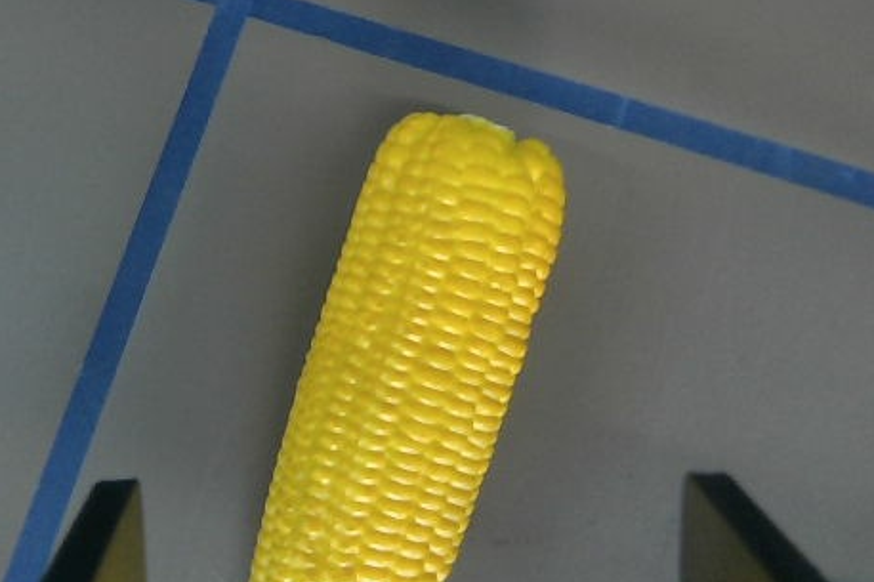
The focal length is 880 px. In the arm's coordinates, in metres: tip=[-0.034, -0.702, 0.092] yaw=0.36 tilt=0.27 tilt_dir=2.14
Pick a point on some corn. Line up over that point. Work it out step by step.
Corn: pixel (416, 353)
Spot straight below the gripper: (400, 464)
Gap right in the picture ≈ 0.004 m
Gap up in the picture ≈ 0.024 m
Picture right, in the arm's axes = (cos(yaw), sin(yaw)) = (cos(0.36), sin(0.36)) = (0.936, 0.352)
Picture up, in the arm's axes = (-sin(yaw), cos(yaw)) = (-0.352, 0.936)
Move = gap right * picture right + gap up * picture up = 0.004 * (0.936, 0.352) + 0.024 * (-0.352, 0.936) = (-0.005, 0.024) m
Target = tip + move = (-0.034, -0.702) + (-0.005, 0.024) = (-0.039, -0.678) m
Length of the move = sqrt((-0.005)^2 + 0.024^2) = 0.025 m
Lined up before the move (within 0.02 m)? 0.025 >= 0.02, so no
